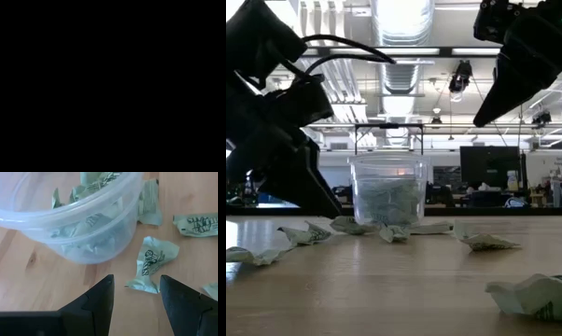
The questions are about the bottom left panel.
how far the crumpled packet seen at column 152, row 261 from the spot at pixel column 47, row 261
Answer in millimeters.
Around 104 millimeters.

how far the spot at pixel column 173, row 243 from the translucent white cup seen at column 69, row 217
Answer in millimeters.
Around 107 millimeters.

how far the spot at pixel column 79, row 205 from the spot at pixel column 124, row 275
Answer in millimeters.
Around 84 millimeters.

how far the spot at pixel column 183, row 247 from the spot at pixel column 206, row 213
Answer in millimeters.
Around 47 millimeters.

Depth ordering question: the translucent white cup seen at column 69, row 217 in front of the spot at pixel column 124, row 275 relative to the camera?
Yes.

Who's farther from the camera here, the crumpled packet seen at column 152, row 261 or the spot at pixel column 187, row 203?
The spot at pixel column 187, row 203.

